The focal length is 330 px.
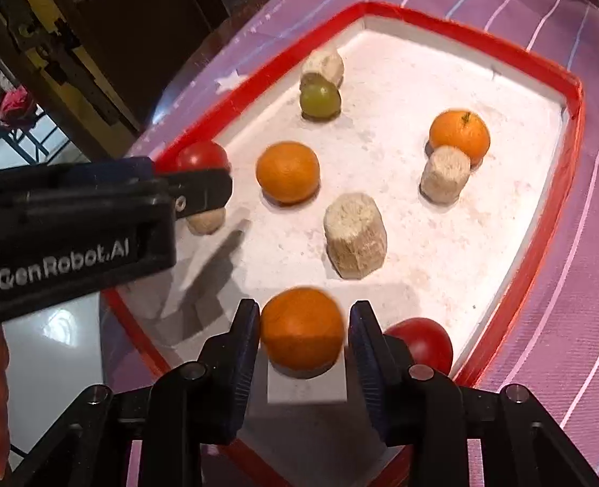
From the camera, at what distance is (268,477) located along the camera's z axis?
107 mm

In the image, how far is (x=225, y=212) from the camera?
0.192 meters

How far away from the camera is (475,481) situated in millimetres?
103

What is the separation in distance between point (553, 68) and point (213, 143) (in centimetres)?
24.5

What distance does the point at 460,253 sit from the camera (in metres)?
0.151

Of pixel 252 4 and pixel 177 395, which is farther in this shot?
pixel 252 4

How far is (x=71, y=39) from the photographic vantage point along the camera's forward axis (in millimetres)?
742

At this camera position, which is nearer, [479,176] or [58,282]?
[58,282]

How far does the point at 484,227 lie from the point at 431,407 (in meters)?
0.120

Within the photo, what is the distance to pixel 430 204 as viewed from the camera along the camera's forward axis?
166mm

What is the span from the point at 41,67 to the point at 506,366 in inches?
50.53

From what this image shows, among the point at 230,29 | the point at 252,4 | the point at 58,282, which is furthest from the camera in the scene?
the point at 252,4

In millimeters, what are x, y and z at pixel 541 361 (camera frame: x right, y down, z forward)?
(114, 58, 118)

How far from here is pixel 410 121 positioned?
0.193 m

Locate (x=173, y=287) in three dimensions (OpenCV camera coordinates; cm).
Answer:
(-7.2, 2.6, 17.8)

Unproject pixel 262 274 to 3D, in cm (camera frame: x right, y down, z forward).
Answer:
(-1.9, 1.6, 17.0)

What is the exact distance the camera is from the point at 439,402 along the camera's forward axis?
2.58 inches

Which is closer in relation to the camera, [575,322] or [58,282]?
[58,282]

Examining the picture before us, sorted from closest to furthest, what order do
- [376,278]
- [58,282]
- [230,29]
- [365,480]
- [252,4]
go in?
[58,282], [365,480], [376,278], [230,29], [252,4]

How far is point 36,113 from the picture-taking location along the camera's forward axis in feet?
4.256

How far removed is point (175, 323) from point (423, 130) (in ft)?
0.611

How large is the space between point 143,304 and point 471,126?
0.210m

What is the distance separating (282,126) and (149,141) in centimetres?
14.6
